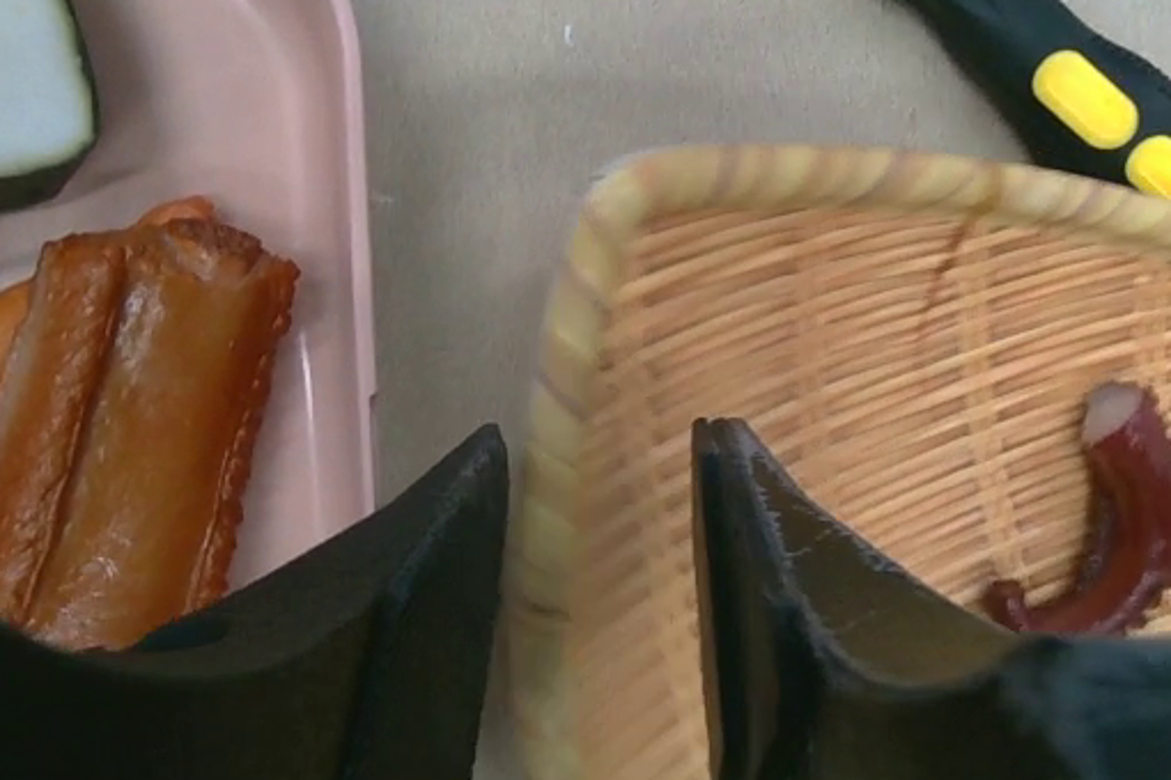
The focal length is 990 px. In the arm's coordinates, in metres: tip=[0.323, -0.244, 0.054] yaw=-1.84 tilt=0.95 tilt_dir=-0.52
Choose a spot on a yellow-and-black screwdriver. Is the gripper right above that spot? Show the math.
Yellow-and-black screwdriver: pixel (1107, 125)
Going straight down, the gripper lands at: (598, 428)
Error right in the image ≈ 0.108 m
Error up in the image ≈ 0.058 m
Image right, in the arm's axes = (cos(yaw), sin(yaw)) = (cos(-1.84), sin(-1.84)) = (-0.266, -0.964)
Image up, in the arm's axes = (-sin(yaw), cos(yaw)) = (0.964, -0.266)
Move = error right × image right + error up × image up = 0.108 × (-0.266, -0.964) + 0.058 × (0.964, -0.266) = (0.027, -0.120) m
Target = tip + move = (0.323, -0.244) + (0.027, -0.120) = (0.350, -0.364) m
Length of the move = √(0.027² + (-0.120)²) = 0.123 m
Lined up (within 0.02 m)? 0.123 ≥ 0.02, so no
